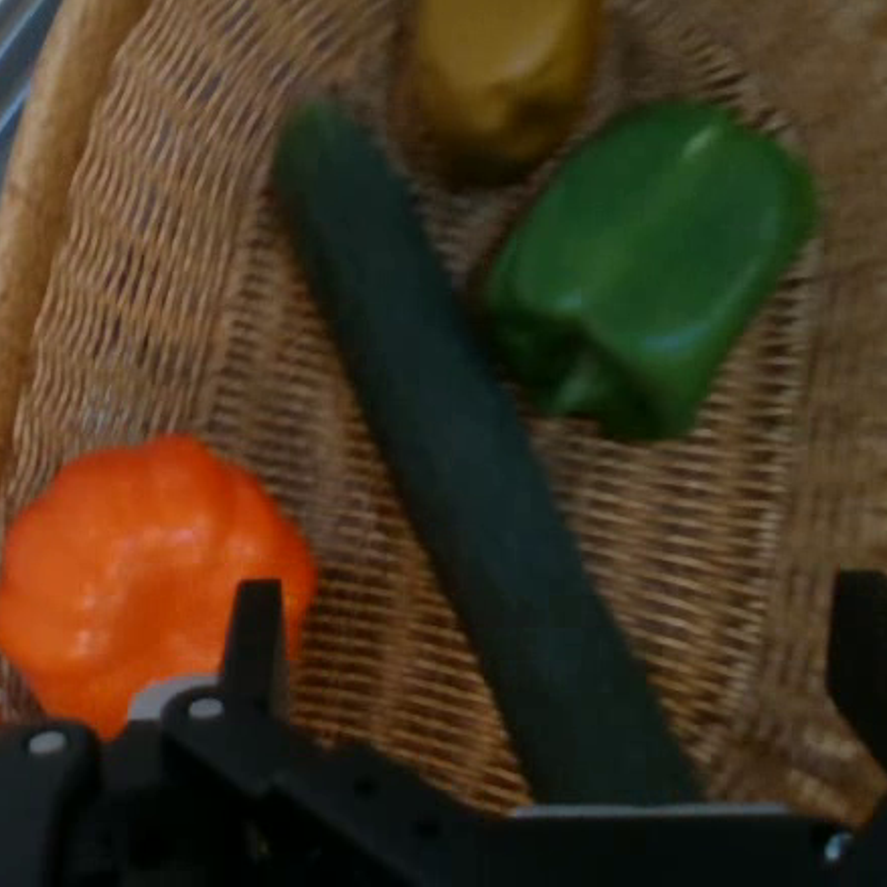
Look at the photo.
If the green pepper seen at <657, 262> were picked up and set down at the cucumber seen at <454, 464>, it would have traveled across the image to the left.
To place the orange vegetable seen at <130, 574> at the cucumber seen at <454, 464>, the robot would have to move it horizontally to the right in the image.
For the green pepper seen at <657, 262> versus the cucumber seen at <454, 464> in the camera frame, the vertical direction is up.
Sliding the orange vegetable seen at <130, 574> over to the green pepper seen at <657, 262> would move it in the image in this vertical direction: up.
